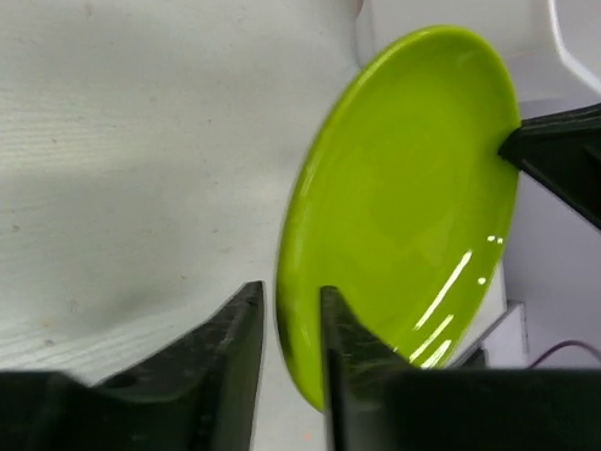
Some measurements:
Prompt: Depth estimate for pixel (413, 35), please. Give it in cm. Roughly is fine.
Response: 15 centimetres

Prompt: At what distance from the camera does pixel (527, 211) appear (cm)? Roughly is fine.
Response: 76 centimetres

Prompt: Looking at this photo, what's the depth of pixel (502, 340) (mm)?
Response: 717 millimetres

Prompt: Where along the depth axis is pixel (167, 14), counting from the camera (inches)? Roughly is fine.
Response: 11 inches

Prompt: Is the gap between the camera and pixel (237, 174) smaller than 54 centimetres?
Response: Yes

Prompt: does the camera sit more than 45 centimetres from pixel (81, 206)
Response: No

